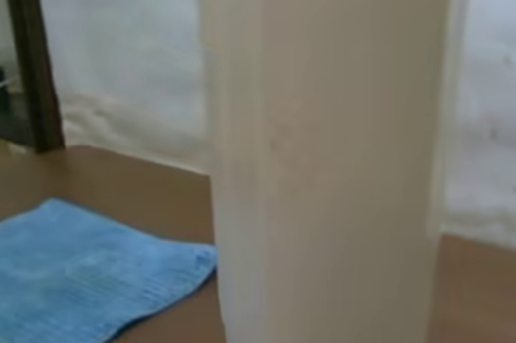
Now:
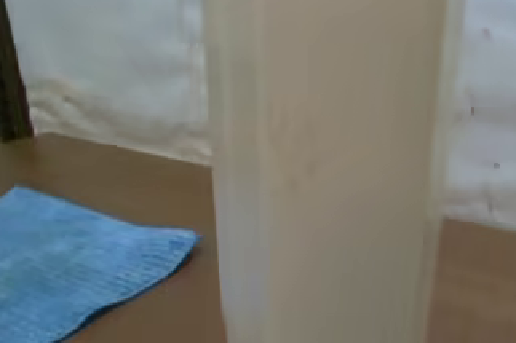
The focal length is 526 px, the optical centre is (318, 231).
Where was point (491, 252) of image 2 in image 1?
[509, 275]
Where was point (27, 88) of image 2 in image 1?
[61, 101]
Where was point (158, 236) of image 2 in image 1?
[185, 251]
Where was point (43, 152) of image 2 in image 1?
[75, 164]
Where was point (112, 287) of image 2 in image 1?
[141, 301]
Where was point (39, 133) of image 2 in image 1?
[70, 145]
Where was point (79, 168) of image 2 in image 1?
[109, 181]
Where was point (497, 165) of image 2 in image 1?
out of view
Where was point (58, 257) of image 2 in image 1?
[90, 269]
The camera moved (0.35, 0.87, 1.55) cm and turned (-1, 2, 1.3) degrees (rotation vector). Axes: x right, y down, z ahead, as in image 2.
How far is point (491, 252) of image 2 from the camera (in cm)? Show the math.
In image 1: (509, 275)
Lens distortion: small
With the camera's turn undone = (509, 275) rotated by (1, -2, -1.3) degrees = (489, 261)
Shift in y = 261 - 252 = 9 px, too small to triangulate
Depth by eye ≈ 47.1 cm
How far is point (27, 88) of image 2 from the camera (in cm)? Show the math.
In image 1: (61, 101)
Lens distortion: small
With the camera's turn undone = (61, 101) rotated by (1, -2, -1.3) degrees = (34, 95)
Shift in x = 34 - 27 = 7 px, too small to triangulate
Depth by eye ≈ 86.9 cm
